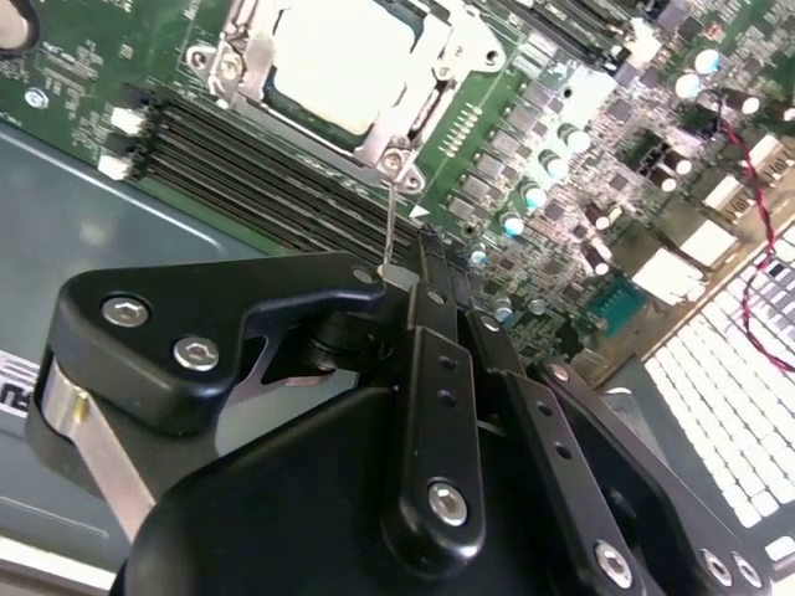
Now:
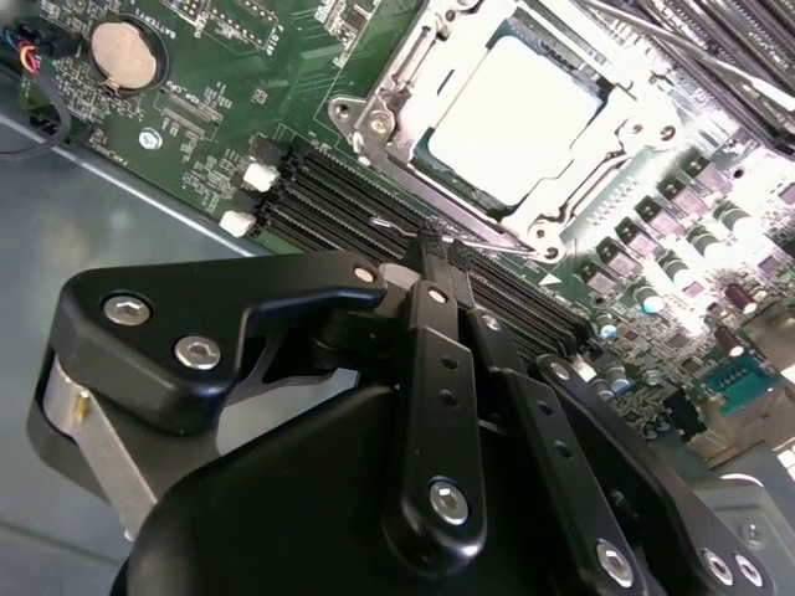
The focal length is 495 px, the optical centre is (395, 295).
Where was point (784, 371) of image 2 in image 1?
[635, 278]
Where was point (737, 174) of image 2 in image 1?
[566, 94]
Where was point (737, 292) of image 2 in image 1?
[594, 212]
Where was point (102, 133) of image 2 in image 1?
out of view
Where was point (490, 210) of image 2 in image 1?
[346, 144]
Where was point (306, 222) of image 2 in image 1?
[184, 168]
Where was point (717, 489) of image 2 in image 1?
hidden
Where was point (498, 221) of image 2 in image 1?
[353, 153]
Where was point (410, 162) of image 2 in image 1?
[262, 101]
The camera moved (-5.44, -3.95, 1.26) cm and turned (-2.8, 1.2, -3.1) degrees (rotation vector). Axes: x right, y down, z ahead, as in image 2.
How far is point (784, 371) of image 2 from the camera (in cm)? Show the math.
Same point in image 1: (635, 278)
Lens distortion: small
Without the rotation = (635, 278) rotated by (2.8, -1.2, 3.1) degrees = (624, 267)
Disparity in x = 624 - 784 = -160 px
Pixels from centre = 624 - 395 = 229 px
Depth = (focal length * move right - pixels from centre * move ahead) / disparity = (495 * (-5.44) - 229 * 1.26) / (-160) = (-2692.8 - 288.54) / (-160) = -2981.34 / (-160) = 18.6 cm
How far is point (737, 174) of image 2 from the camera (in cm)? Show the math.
Same point in image 1: (566, 94)
Lens distortion: small
Without the rotation = (566, 94) rotated by (2.8, -1.2, 3.1) degrees = (569, 76)
Disparity in x = 569 - 737 = -168 px
Pixels from centre = 569 - 395 = 174 px
Depth = (focal length * move right - pixels from centre * move ahead) / disparity = (495 * (-5.44) - 174 * 1.26) / (-168) = (-2692.8 - 219.24) / (-168) = -2912.04 / (-168) = 17.3 cm
